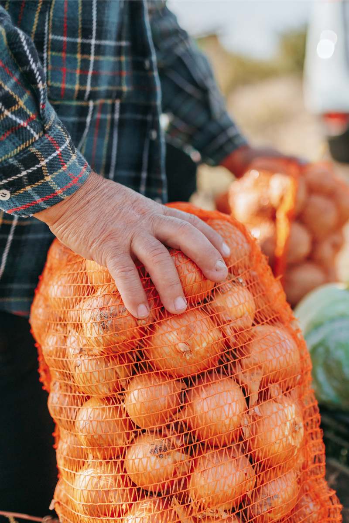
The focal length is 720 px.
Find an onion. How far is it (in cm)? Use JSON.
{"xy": [185, 343], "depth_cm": 71.3}
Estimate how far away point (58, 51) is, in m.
0.857
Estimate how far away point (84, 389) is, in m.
0.745
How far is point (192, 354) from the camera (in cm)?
71.7
